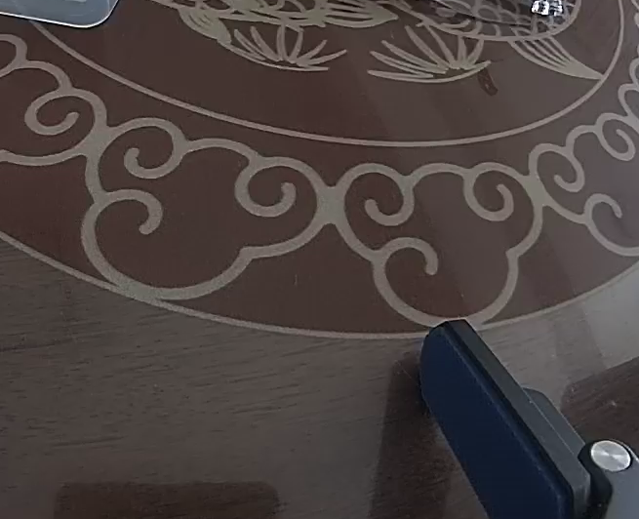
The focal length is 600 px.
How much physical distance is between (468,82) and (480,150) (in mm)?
25

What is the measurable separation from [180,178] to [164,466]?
6.6 cm

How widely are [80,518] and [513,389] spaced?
79 mm

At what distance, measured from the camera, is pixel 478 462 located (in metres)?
0.10

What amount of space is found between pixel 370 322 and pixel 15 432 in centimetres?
7.6

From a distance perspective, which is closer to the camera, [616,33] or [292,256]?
[292,256]

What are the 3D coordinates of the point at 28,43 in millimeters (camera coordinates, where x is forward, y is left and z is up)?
(147, 79, 59)

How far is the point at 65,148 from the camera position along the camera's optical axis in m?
0.14

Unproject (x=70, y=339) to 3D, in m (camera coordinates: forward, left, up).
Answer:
(0.115, 0.049, -0.017)

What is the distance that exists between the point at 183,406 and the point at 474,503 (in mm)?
64

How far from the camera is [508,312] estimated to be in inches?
5.51

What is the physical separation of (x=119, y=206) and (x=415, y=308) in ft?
0.23

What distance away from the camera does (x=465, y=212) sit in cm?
15.0

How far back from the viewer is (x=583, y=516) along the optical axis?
2.91 inches

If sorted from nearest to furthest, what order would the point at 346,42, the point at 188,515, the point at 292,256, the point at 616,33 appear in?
the point at 188,515, the point at 292,256, the point at 346,42, the point at 616,33

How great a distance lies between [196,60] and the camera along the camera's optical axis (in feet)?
0.51

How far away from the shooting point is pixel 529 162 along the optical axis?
0.531 feet

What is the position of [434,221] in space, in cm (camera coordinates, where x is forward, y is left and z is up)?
(14.7, -2.8, 0.8)

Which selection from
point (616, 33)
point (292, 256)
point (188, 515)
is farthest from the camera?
point (616, 33)

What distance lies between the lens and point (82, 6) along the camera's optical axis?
0.15 meters

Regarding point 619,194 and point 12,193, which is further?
point 619,194

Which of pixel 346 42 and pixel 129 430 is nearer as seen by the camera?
pixel 129 430

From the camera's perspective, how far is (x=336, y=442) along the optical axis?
120 mm
